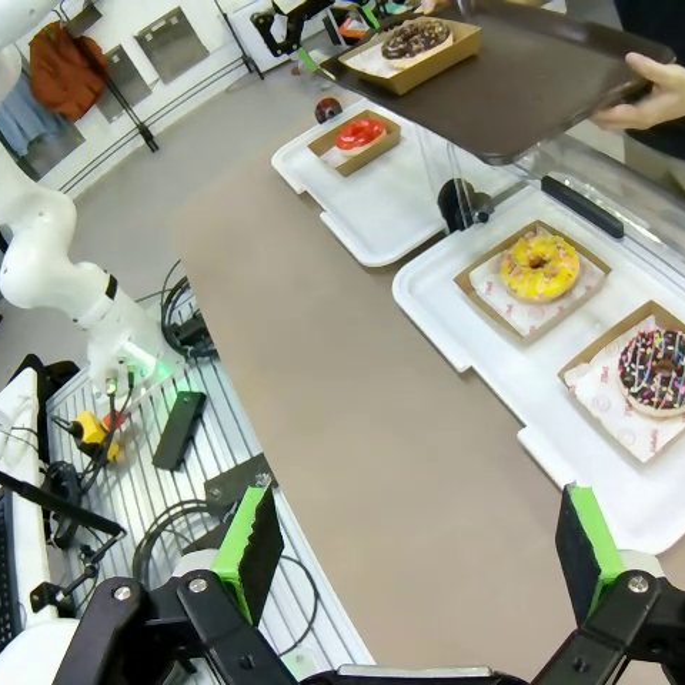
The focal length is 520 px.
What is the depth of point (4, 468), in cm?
89.3
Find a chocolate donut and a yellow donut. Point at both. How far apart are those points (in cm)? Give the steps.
Chocolate donut: at (664, 371), depth ~ 45.7 cm
Yellow donut: at (540, 267), depth ~ 59.0 cm
Difference across the image ~ 15.0 cm
Depth difference = 59.0 - 45.7 = 13.3 cm
Straight-line distance = sqrt(difference across the image**2 + depth difference**2) = sqrt(15.0**2 + 13.3**2) = 20.0 cm
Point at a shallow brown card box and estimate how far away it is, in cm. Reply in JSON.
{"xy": [464, 278], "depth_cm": 61.9}
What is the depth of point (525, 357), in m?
0.551
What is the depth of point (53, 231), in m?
0.704
